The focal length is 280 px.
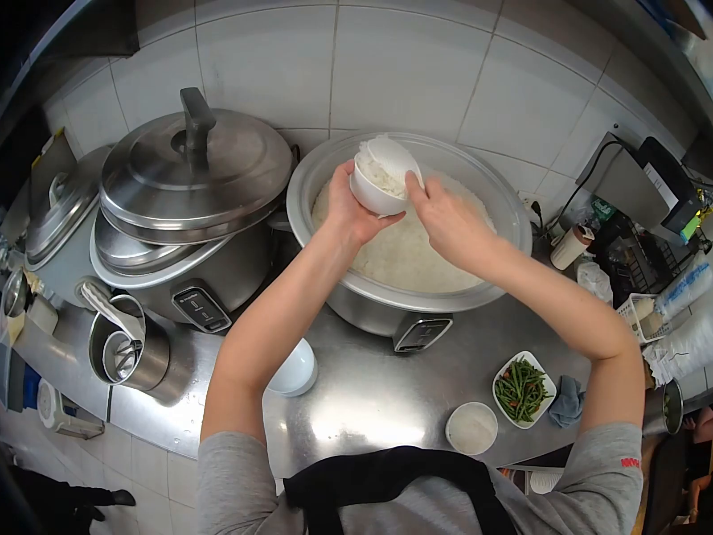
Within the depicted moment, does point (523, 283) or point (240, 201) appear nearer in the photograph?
point (523, 283)

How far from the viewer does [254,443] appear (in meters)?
0.196

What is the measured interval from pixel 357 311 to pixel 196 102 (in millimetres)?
508

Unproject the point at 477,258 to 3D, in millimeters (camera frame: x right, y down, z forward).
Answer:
(120, -10, 256)

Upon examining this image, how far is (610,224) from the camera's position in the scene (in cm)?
59.2

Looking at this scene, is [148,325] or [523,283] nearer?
[523,283]

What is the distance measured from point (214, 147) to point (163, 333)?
409 mm

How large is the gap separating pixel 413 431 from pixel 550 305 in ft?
1.216

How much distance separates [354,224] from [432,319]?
17.7 centimetres

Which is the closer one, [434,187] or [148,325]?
[434,187]

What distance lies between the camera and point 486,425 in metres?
0.397

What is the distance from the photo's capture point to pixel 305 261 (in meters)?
0.292

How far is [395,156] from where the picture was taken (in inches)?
13.64

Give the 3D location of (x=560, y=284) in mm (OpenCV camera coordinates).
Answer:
(205, 15, 220)

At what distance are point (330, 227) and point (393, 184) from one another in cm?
10.1

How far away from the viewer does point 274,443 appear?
432mm

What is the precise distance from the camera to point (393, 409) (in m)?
0.486

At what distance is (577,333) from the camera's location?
0.675 feet

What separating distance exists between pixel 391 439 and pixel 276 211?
467 mm

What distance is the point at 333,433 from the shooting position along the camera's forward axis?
453mm

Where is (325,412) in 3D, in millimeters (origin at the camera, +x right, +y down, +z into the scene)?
(-66, 279, 478)

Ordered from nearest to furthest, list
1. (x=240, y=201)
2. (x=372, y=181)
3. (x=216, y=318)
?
(x=372, y=181), (x=240, y=201), (x=216, y=318)

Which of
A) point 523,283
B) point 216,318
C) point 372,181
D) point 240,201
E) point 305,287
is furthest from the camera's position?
point 216,318
